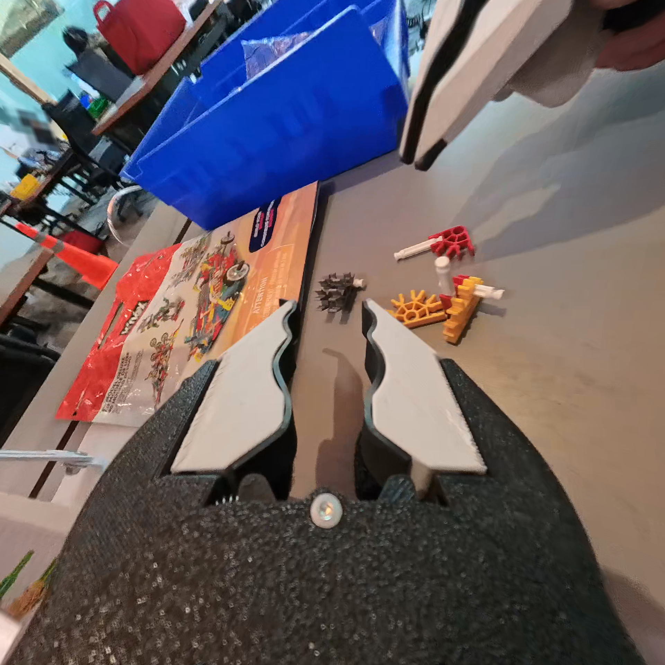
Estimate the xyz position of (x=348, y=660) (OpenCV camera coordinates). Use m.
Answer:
(0.002, 0.043, 0.036)

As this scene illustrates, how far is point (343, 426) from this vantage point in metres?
0.17

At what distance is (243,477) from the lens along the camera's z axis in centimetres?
6.0

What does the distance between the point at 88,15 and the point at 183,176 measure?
7.18 meters

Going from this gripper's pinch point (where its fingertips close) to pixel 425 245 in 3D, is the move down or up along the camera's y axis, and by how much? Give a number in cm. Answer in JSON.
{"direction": "up", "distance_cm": 4.4}

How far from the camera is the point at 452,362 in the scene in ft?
0.30

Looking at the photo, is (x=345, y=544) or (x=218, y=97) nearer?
(x=345, y=544)

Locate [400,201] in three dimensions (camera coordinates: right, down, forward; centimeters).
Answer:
(5.5, -10.7, 22.7)

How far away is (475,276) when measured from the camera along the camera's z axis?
0.17m

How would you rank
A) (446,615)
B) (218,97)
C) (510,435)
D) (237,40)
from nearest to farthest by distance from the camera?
(446,615) → (510,435) → (237,40) → (218,97)

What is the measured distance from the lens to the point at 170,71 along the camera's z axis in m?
1.63

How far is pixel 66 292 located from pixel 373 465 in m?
2.04

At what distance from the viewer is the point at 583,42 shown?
112 millimetres

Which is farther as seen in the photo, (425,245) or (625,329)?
(425,245)

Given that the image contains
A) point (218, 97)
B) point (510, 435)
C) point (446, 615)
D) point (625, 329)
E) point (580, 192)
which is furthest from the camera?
point (218, 97)

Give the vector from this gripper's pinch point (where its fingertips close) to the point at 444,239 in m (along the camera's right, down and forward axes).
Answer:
(0.073, -0.046, 0.032)

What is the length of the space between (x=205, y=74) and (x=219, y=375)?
19.10 inches

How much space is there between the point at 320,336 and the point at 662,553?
0.586ft

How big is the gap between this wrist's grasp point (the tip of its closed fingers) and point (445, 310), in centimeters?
6.4

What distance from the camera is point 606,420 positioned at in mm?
114

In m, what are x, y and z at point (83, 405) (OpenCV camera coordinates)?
(-0.282, 0.083, 0.316)

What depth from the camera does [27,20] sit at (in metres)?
4.04

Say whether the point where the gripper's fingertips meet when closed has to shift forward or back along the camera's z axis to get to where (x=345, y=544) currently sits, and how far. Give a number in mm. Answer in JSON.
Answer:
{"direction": "back", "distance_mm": 105}

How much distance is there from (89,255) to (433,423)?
339.1 cm

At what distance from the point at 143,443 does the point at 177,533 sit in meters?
0.03

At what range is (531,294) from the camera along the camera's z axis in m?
0.15

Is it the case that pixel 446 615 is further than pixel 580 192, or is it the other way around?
pixel 580 192
